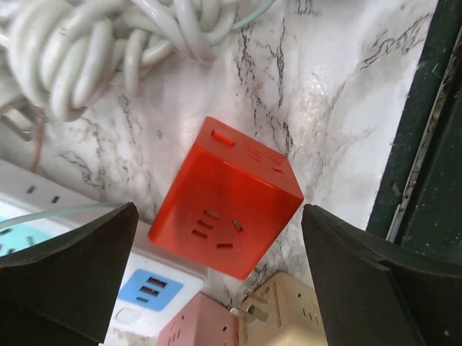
In a horizontally flipped copy of this photo, which side of the red socket cube at (234, 194) would the white power strip be on: left or right?
[A] left
[B] right
B

Counting items across the picture from one side, which side, right or left, should you count from for the white power strip to be counted before the red socket cube at (234, 194)?
[A] left
[B] right
A

If the image is read out row by row starting from the top, is the red socket cube at (234, 194) reached before the white power strip?
[A] yes
[B] no
A

Suppose the photo is turned upside down. Does the red socket cube at (234, 194) end up nearer the bottom than the white power strip?
[A] no
[B] yes
B

